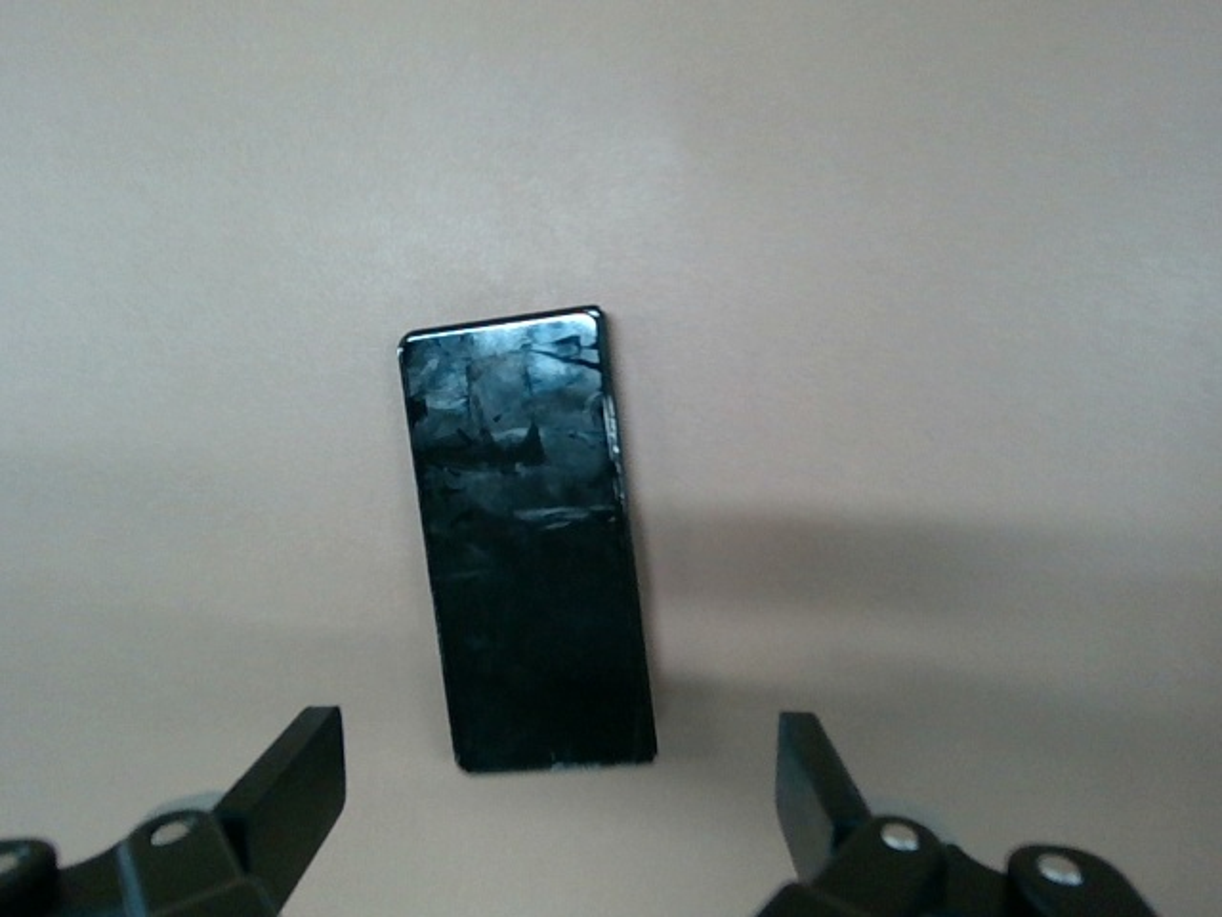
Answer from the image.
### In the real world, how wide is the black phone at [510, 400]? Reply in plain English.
I'd put it at 2.8 inches.

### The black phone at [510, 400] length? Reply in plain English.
Roughly 6.1 inches.

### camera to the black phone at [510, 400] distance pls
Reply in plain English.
It's about 9.8 inches away.

